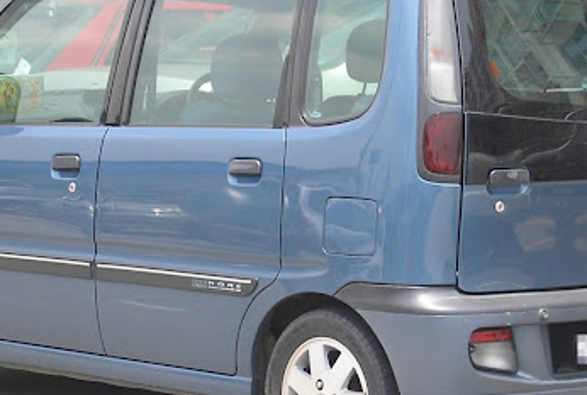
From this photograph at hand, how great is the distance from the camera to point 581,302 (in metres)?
5.81

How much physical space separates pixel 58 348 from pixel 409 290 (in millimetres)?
1766

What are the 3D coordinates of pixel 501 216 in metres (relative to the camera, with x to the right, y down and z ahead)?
(0.66, 0.06, 5.70)

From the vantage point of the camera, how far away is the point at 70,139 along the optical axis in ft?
22.1

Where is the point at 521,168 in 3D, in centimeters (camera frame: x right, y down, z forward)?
(73, -9, 573)

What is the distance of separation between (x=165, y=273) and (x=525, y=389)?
55.2 inches

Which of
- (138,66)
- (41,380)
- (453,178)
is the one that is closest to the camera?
(453,178)

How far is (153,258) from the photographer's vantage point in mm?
6429

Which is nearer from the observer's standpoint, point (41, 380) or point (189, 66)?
point (189, 66)

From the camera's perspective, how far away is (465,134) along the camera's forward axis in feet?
18.5

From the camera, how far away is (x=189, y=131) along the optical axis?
20.9 feet

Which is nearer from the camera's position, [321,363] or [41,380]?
[321,363]

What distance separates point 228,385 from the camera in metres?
6.28

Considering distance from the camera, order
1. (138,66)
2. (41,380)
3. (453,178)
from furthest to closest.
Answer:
(41,380)
(138,66)
(453,178)

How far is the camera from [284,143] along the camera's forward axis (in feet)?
19.8

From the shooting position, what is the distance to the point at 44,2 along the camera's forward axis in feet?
23.5

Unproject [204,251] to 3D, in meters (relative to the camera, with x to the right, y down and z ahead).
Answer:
(-0.31, 0.19, 6.26)

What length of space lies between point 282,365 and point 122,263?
81 centimetres

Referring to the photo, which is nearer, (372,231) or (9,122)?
(372,231)

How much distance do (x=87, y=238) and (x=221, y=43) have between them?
90 cm

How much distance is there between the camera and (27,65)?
23.5 feet

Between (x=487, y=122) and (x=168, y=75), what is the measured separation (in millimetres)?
1405

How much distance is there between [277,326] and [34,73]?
1581mm
